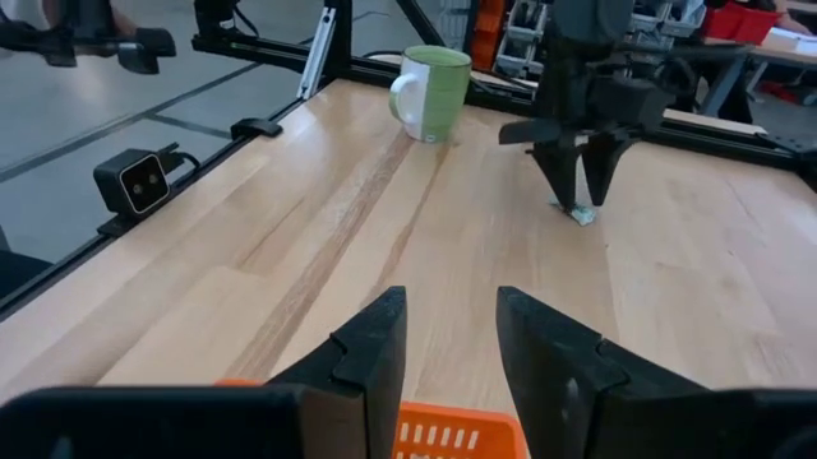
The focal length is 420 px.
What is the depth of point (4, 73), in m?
2.50
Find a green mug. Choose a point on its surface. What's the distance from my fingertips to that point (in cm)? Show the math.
Where the fingertips would meet: at (451, 303), depth ≈ 10.9 cm
Green mug: at (429, 88), depth ≈ 48.9 cm
Ahead = object depth - fingertip depth = 48.9 - 10.9 = 38.0 cm
Right of the fingertips ≈ 1.2 cm
Down from the fingertips ≈ -18.9 cm
Distance = √(ahead² + right² + down²) = √(38.0² + 1.2² + (-18.9)²) = 42.5 cm
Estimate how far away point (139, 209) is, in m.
0.36
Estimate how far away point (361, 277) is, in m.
0.34
